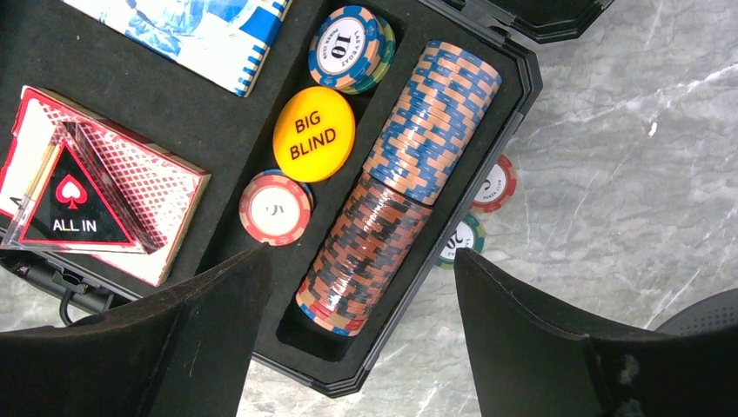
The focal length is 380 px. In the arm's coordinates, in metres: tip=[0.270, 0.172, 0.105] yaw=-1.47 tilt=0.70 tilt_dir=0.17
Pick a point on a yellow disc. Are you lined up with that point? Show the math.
Yellow disc: pixel (316, 123)
Spot straight below the gripper: (367, 236)
Offset right in the image ≈ -0.027 m
Offset up in the image ≈ 0.053 m
Image right, in the arm's axes = (cos(yaw), sin(yaw)) = (cos(-1.47), sin(-1.47)) = (0.101, -0.995)
Image up, in the arm's axes = (-sin(yaw), cos(yaw)) = (0.995, 0.101)
Move = offset right × image right + offset up × image up = -0.027 × (0.101, -0.995) + 0.053 × (0.995, 0.101) = (0.050, 0.032) m
New position = tip + move = (0.270, 0.172) + (0.050, 0.032) = (0.320, 0.204) m
Length of the move = √(0.050² + 0.032²) = 0.059 m
Lined up (within 0.02 m)? 0.059 ≥ 0.02, so no
